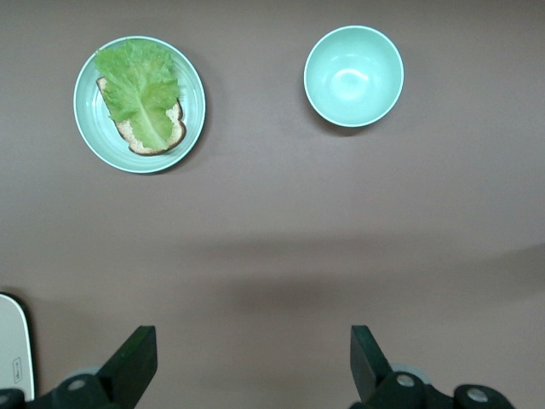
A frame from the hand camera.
(1) Distance of the green plate at pixel (192, 81) from camera < 31 centimeters?
A: Yes
B: No
Solution: B
(2) Distance of the mint-green bowl at pixel (353, 76) from camera < 31 centimeters?
A: No
B: Yes
Solution: A
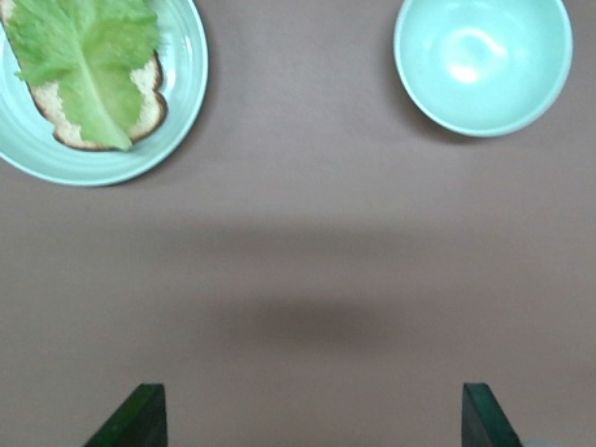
(3) Distance of the lettuce leaf at pixel (83, 25) from camera < 80 centimeters?
A: Yes
B: No
Solution: A
(4) Distance of the spot at pixel (348, 247) from camera < 19 centimeters?
A: No
B: Yes
Solution: A
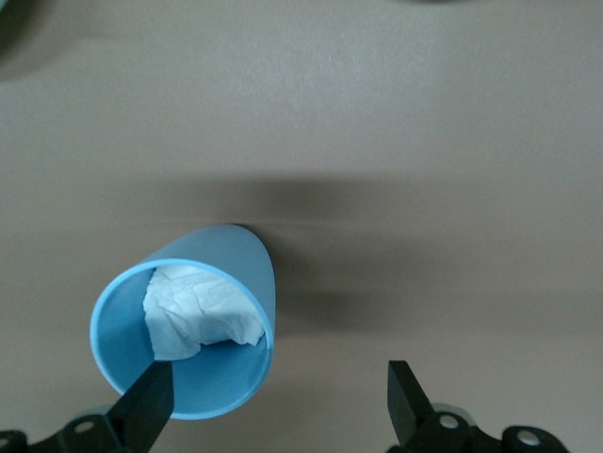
(5) Distance of the spot at pixel (571, 200) from camera < 10 centimeters?
A: Yes
B: No
Solution: B
(6) Distance of the crumpled white tissue at pixel (198, 316) from camera < 10 centimeters?
A: No
B: Yes
Solution: A
